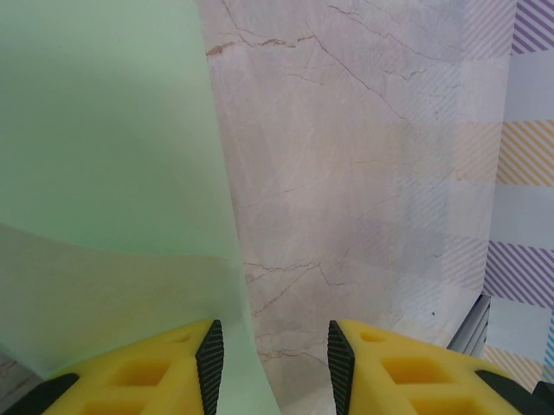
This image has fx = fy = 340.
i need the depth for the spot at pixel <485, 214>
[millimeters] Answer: About 407 mm.
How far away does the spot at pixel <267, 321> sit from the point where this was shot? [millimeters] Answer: It's roughly 121 mm from the lens.
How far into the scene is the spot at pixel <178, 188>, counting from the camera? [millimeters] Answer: Looks like 87 mm.
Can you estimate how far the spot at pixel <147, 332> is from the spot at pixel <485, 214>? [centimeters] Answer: Approximately 43.3 cm.
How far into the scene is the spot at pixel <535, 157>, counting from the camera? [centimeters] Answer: 44.9 cm from the camera.
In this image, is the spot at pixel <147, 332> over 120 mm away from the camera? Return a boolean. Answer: false
